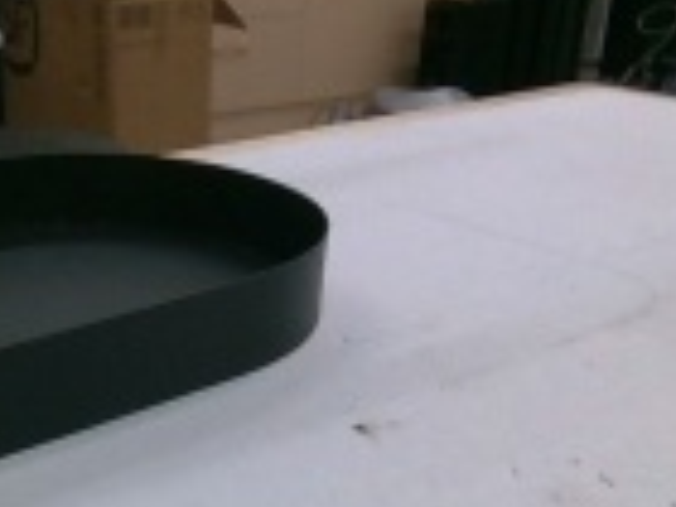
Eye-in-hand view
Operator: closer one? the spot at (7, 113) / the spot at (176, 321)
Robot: The spot at (176, 321).
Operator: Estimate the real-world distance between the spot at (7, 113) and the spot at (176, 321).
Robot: ~101.4 in.
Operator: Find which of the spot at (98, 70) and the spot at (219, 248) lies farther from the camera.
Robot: The spot at (98, 70).
